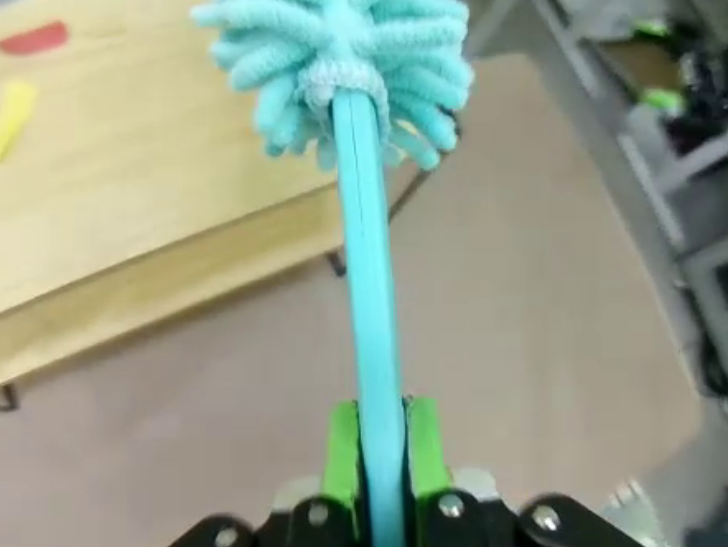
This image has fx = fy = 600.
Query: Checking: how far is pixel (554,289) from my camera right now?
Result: 737 millimetres
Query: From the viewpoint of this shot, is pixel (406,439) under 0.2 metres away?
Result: yes
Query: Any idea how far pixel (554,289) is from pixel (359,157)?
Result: 657 millimetres
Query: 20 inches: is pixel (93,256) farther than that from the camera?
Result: no
